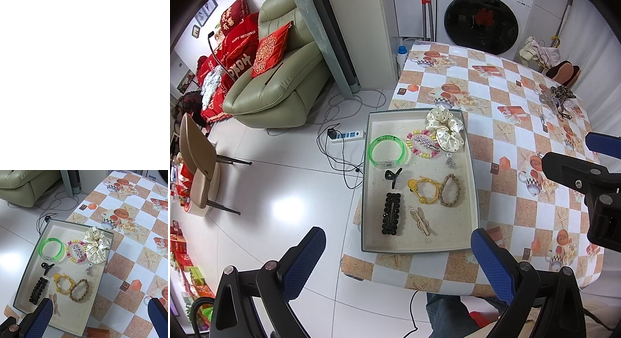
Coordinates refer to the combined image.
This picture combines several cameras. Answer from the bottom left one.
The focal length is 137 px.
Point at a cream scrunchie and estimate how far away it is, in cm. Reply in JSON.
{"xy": [97, 245], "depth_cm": 37.9}
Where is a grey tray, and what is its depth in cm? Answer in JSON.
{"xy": [74, 314], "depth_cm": 33.9}
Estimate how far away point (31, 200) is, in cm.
93.7
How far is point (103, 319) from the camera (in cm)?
33.8
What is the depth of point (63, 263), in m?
0.382
